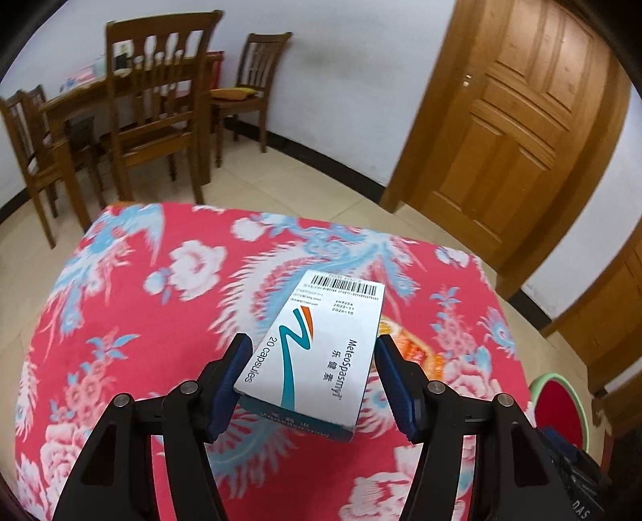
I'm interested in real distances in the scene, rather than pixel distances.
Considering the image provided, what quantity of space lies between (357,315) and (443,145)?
1.483 meters

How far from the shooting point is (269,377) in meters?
0.090

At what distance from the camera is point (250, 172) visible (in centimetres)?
142.4

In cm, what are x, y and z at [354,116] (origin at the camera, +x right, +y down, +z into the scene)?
(22.3, -91.1, 121.2)

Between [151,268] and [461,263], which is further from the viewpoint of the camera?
[461,263]

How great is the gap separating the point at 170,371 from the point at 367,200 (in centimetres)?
146.6

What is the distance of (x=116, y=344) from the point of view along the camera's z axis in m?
0.154

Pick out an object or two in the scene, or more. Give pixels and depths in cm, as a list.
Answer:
- medicine box (317,353): 10.2 cm

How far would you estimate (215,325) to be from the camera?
0.192 metres

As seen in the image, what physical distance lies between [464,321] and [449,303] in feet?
0.093

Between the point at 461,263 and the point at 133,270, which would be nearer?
the point at 133,270

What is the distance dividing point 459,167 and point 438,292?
1300mm

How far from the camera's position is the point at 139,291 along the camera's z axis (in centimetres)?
19.1

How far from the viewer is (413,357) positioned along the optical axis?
0.614 feet

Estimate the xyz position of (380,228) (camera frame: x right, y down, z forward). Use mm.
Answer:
(349, -250, 1298)

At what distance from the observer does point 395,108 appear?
3.416 feet

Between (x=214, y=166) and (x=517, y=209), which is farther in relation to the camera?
(x=214, y=166)

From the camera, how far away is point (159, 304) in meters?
0.190
